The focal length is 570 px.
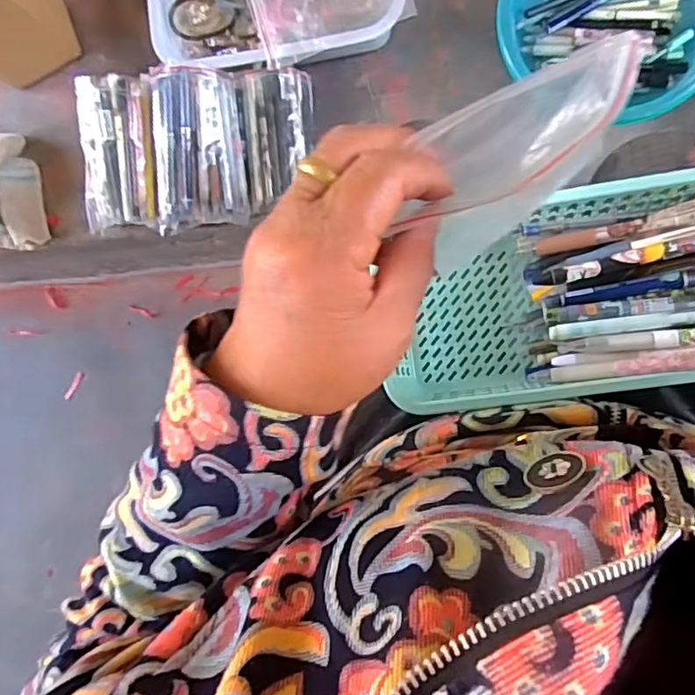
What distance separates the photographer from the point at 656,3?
0.588m

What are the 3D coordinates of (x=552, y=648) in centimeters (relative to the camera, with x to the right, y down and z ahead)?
(4.7, 6.9, 12.2)

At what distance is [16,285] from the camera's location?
3.165 ft

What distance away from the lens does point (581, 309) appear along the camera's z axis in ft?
1.122

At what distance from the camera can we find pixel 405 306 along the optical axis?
215mm

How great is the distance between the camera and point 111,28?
0.768 metres

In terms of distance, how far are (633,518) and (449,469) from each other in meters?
0.082

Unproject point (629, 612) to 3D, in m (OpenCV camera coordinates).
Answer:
(0.072, 0.067, 0.134)

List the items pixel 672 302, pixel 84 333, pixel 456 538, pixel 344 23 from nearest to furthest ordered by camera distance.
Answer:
pixel 456 538 < pixel 672 302 < pixel 344 23 < pixel 84 333

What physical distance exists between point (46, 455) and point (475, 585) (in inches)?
39.50

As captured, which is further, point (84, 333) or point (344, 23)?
point (84, 333)

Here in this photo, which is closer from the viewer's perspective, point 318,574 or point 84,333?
point 318,574

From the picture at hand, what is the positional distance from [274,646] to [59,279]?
0.902 metres

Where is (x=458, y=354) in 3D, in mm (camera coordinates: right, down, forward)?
(83, 7, 404)

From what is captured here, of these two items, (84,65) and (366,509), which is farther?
(84,65)

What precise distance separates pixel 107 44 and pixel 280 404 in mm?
735

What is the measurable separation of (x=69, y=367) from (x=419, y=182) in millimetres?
929

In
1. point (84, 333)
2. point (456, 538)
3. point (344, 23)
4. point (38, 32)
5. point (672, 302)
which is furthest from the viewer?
point (84, 333)

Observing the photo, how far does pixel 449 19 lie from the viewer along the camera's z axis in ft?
2.259

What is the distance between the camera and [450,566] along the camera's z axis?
0.195 m

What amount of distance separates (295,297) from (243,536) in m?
0.117

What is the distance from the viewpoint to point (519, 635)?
0.125 meters

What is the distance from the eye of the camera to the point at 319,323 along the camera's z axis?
19.9cm
